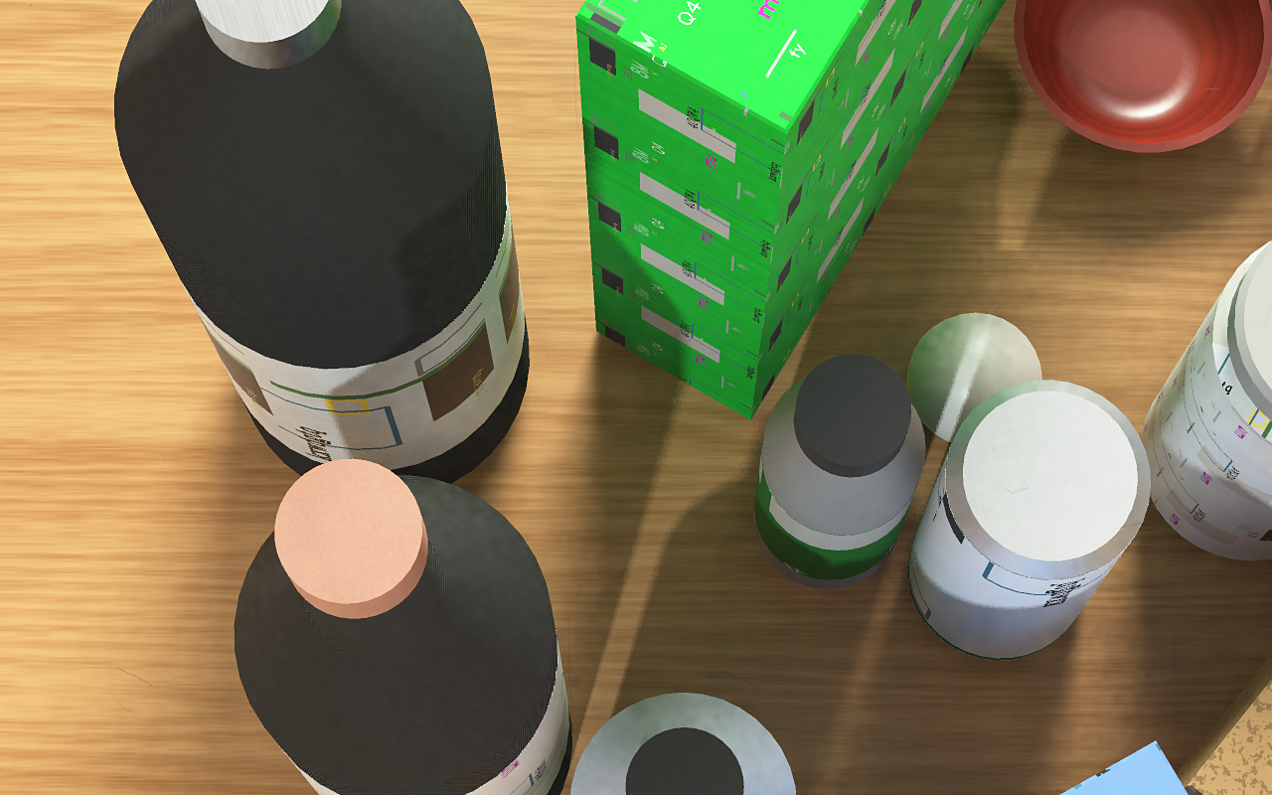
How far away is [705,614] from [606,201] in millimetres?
165

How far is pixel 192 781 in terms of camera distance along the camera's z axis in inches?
36.66

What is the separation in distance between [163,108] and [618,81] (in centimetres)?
10.5

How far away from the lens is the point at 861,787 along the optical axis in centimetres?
93.0

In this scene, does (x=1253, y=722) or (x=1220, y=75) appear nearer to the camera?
(x=1253, y=722)

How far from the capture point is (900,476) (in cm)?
84.6

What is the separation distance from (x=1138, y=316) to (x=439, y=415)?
0.23m

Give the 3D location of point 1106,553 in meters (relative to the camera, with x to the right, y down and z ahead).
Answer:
(0.121, 0.040, 0.812)

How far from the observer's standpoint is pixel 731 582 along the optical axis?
94.5cm

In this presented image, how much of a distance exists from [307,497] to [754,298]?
219 mm

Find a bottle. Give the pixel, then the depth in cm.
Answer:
[838, 472], 82.7 cm

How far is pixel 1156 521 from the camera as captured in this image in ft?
3.11

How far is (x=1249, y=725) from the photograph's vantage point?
0.83 meters

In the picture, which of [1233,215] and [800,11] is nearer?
[800,11]

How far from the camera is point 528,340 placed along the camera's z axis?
0.96 metres

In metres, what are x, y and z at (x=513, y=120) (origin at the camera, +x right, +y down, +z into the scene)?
(-0.038, -0.086, 0.981)

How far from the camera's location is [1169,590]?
3.096 feet

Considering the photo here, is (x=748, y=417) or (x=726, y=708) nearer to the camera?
(x=726, y=708)
